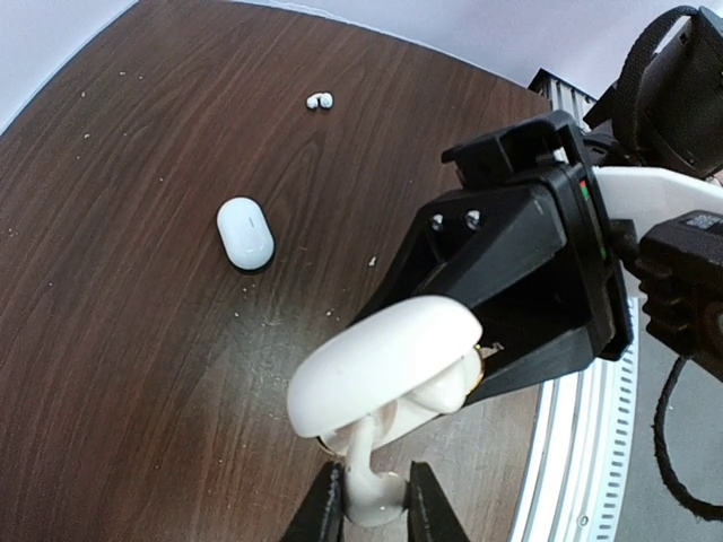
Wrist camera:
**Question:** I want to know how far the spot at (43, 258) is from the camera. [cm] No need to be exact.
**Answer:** About 27 centimeters.

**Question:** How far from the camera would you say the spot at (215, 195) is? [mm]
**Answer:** 330 millimeters or so.

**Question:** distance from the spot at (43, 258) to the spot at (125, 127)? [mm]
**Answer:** Straight line: 171 millimeters.

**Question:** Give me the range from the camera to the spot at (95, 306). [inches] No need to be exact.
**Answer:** 11 inches, roughly.

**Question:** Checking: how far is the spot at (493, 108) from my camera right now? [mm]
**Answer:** About 449 millimeters.

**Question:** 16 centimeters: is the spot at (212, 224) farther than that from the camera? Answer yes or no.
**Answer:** yes

